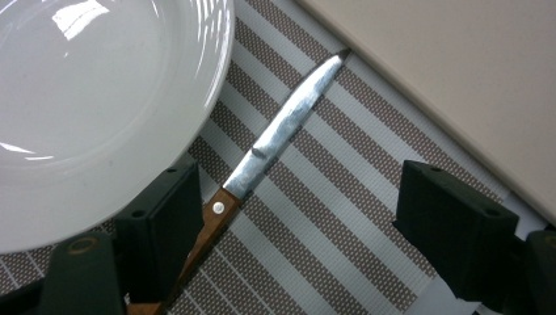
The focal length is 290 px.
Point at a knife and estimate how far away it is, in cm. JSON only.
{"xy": [220, 208], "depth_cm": 15.4}
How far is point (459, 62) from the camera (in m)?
0.173
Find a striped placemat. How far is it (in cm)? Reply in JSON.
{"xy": [311, 255], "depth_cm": 15.3}
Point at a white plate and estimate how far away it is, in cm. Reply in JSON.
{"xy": [114, 63], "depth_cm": 18.0}
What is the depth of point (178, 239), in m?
0.079
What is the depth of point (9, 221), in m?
0.135
